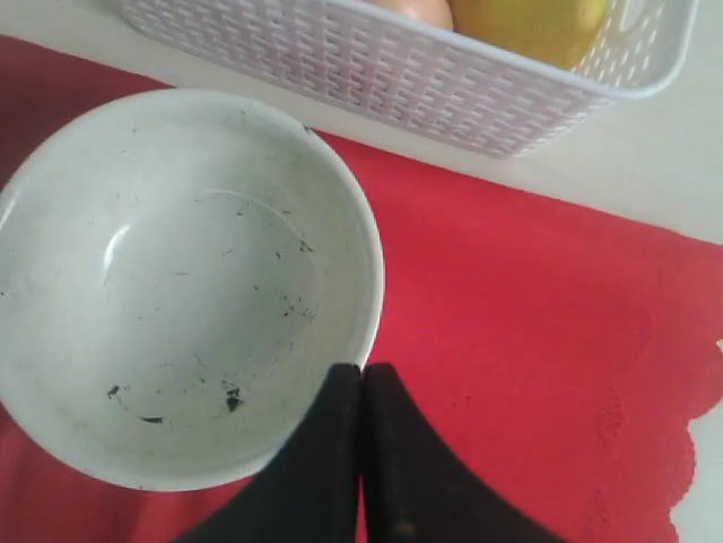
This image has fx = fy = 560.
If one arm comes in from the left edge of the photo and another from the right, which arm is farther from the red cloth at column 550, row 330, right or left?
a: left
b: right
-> a: left
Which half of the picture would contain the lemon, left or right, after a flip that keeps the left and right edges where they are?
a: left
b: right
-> b: right
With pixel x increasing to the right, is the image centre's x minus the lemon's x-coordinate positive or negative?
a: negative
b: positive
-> a: negative
